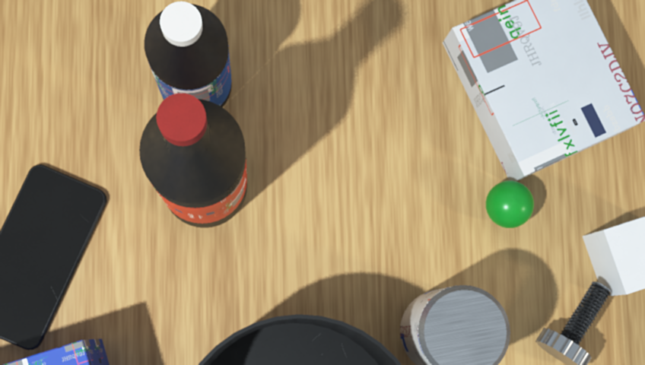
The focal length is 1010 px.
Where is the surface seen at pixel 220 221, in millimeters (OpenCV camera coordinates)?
(-89, 34, 889)

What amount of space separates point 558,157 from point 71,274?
439mm

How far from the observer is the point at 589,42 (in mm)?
906

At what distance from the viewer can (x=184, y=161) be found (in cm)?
68.0

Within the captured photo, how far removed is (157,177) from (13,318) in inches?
10.04

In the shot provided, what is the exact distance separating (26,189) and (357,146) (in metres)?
0.299

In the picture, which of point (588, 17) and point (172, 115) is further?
point (588, 17)

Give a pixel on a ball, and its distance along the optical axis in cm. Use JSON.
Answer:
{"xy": [509, 204], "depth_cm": 88.7}

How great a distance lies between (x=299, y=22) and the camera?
94.2cm

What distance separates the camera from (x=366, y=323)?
2.973ft

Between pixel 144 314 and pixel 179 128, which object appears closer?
pixel 179 128

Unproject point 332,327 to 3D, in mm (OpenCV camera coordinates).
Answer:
(9, 123, 859)

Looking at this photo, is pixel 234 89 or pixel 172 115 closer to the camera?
pixel 172 115

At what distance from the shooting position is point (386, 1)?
3.118ft

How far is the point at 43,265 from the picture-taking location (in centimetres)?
88.7

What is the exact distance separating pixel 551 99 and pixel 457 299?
21.3 centimetres

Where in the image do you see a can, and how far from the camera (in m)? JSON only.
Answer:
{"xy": [455, 328], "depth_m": 0.801}

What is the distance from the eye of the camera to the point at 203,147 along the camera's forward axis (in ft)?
2.172

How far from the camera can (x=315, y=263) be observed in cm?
91.1
